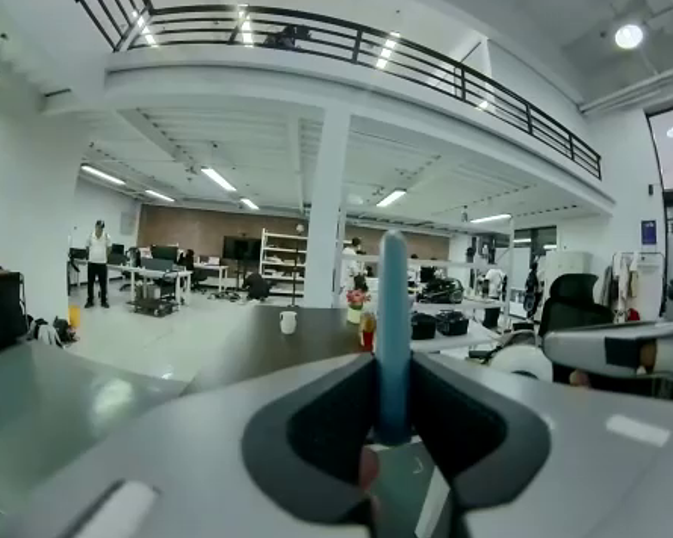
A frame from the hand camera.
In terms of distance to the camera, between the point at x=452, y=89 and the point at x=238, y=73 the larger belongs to the point at x=452, y=89.
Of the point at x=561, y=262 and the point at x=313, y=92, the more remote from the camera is the point at x=561, y=262.
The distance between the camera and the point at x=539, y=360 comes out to 0.63 m.
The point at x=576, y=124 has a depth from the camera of 2.43 m.
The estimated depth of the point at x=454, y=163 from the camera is 2.31 m.
